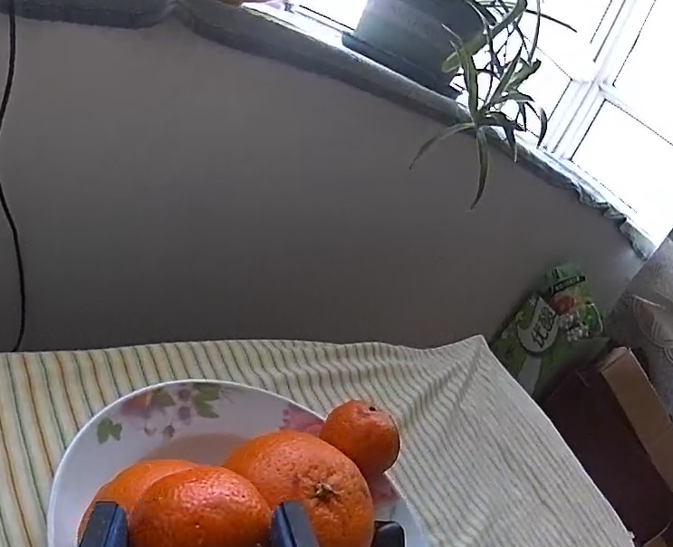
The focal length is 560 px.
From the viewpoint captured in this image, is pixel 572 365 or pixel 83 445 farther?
pixel 572 365

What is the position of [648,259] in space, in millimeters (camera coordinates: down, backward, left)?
(-60, -1063, -678)

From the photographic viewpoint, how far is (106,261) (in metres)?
0.432

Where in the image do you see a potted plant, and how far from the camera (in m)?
(427, 8), 0.510 m

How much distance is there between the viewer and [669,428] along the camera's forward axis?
75.8cm

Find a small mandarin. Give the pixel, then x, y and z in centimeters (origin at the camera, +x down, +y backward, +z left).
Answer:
(200,528), at (5.3, -10.5, 2.7)

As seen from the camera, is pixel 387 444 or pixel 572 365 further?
pixel 572 365

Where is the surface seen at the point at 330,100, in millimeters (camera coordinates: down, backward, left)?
(-149, -466, 0)

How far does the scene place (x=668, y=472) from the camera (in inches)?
29.46

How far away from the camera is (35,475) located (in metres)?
0.207

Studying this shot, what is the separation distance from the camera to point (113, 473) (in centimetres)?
20.8

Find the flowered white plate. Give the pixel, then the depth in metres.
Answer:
(139,415), 0.234 metres

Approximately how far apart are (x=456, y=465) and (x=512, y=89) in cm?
30.4

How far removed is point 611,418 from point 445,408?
1.799ft

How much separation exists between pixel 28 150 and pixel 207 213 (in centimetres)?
16.6

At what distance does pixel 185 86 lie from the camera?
1.256 feet

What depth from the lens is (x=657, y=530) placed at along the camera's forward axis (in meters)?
0.738

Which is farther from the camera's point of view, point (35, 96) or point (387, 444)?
point (35, 96)

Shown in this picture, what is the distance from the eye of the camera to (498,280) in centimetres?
82.4

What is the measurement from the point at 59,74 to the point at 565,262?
2.723 ft
